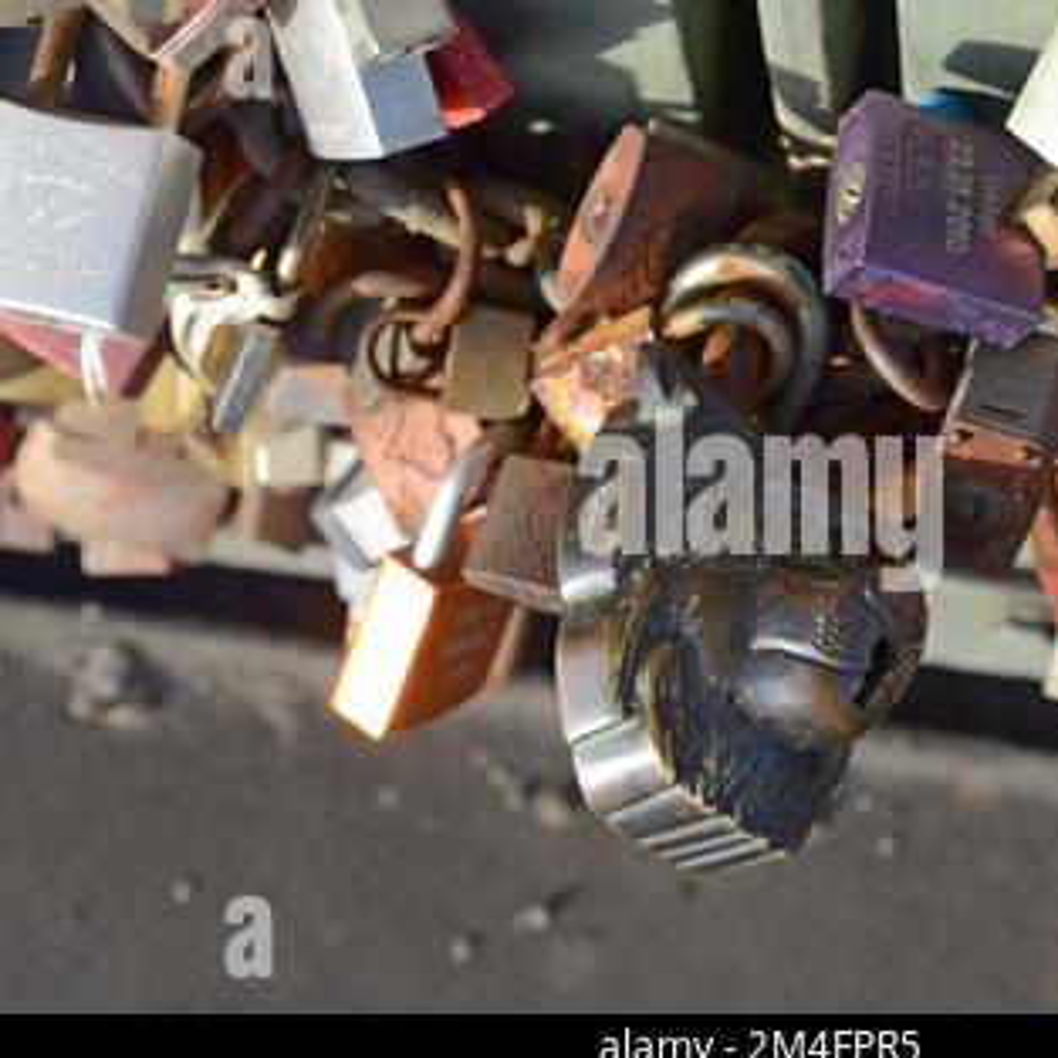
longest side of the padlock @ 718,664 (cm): 8.9
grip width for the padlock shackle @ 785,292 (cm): 3.1
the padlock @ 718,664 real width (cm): 6.3
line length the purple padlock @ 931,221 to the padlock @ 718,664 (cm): 8.7
